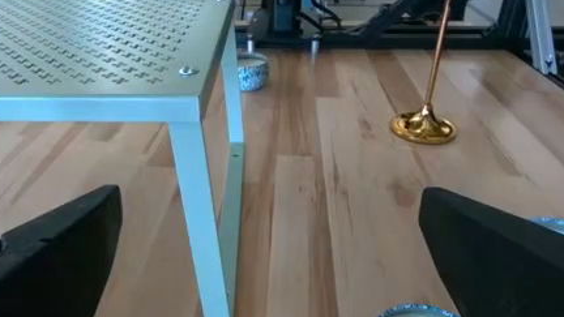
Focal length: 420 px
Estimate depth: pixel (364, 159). Roughly 42.3 cm.
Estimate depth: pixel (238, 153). Roughly 42.3 cm.
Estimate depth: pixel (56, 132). Roughly 45.3 cm.
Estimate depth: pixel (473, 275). Roughly 9.3 cm.
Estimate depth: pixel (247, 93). Roughly 56.0 cm.
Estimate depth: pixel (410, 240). Roughly 32.7 cm.
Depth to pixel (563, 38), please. Roughly 71.5 cm.
